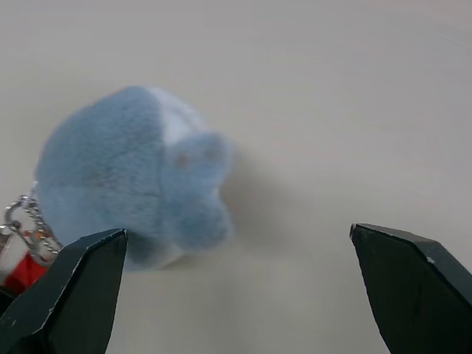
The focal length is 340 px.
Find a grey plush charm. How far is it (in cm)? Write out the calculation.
Pixel: (136, 163)
Edge pixels: (133, 87), (133, 268)
Size in the image = 268 - 87 = 181 px
Real size: about 6.1 cm
Distance from the camera = focal length * real size / size in the image = 340 * 6.1 / 181 = 11.5 cm
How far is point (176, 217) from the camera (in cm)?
10.4
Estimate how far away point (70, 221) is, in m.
0.11
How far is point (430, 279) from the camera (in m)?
0.07
